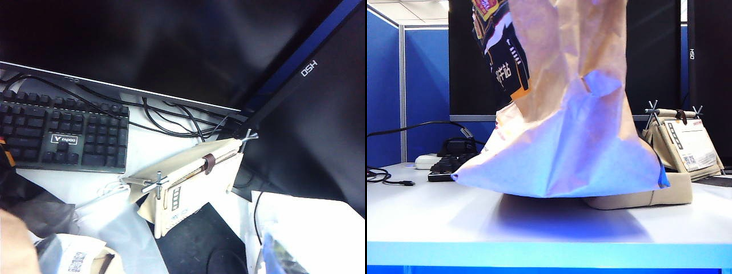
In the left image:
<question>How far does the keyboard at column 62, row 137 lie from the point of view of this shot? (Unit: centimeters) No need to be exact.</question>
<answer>47cm</answer>
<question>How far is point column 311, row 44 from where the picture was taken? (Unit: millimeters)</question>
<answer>359mm</answer>
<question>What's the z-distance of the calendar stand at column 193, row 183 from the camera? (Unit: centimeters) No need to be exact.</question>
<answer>44cm</answer>
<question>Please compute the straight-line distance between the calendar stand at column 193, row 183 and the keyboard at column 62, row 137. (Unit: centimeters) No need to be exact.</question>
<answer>25cm</answer>
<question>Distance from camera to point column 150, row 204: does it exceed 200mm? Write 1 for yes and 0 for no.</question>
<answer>1</answer>
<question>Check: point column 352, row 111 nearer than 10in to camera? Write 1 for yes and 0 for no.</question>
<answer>0</answer>
